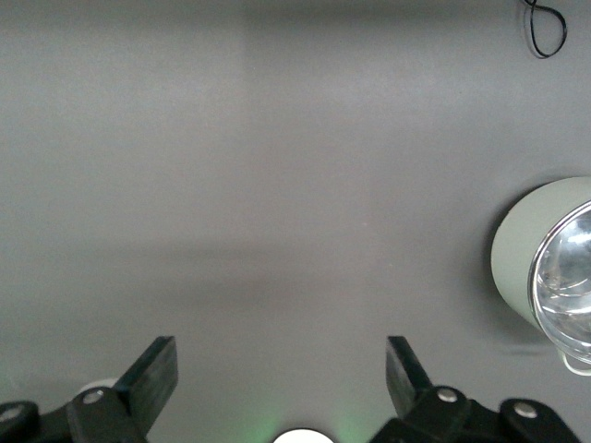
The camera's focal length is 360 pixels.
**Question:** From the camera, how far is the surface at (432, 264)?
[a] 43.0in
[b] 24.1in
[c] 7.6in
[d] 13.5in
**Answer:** b

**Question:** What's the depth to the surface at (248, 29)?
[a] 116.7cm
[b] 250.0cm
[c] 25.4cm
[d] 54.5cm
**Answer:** d

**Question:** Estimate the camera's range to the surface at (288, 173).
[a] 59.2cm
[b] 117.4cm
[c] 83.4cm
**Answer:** a

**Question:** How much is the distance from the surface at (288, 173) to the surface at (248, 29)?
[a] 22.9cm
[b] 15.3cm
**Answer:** a

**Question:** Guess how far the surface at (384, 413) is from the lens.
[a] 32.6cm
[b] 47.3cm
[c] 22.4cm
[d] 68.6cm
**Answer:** d

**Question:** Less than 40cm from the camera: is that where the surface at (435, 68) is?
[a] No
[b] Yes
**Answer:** a

